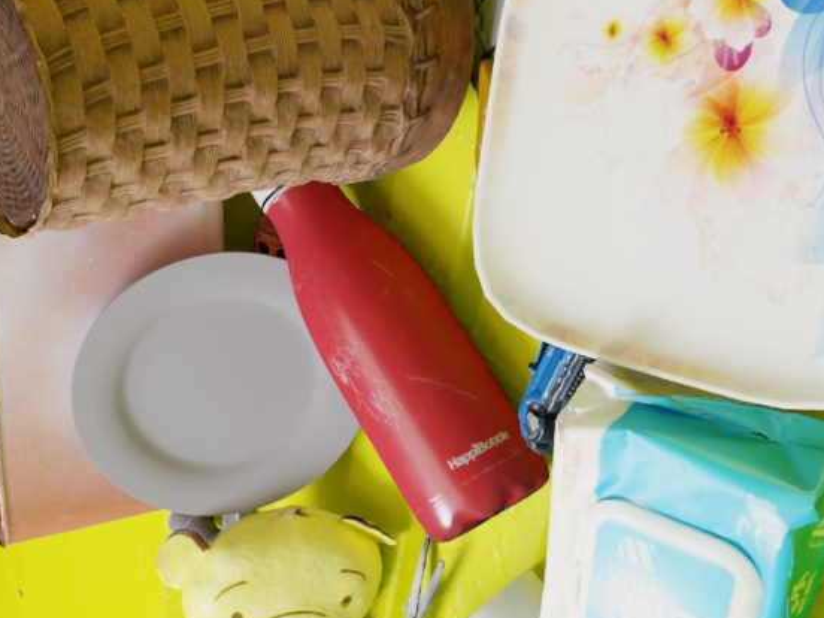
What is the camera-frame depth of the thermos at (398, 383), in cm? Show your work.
Opposite edges: (298, 185), (496, 516)
True size across the view ≈ 20.6 cm
Apparent size = √((496 - 298)² + (516 - 185)²) = 386 px
Focal length ≈ 1370 px
Distance from the camera = focal length × true size / apparent size = 1370 × 20.6 / 386 = 73.1 cm
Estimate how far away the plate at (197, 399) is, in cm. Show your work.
Opposite edges: (82, 445), (314, 343)
True size across the view ≈ 14.9 cm
Apparent size = √((314 - 82)² + (445 - 343)²) = 253 px
Distance from the camera = focal length × true size / apparent size = 1370 × 14.9 / 253 = 80.7 cm
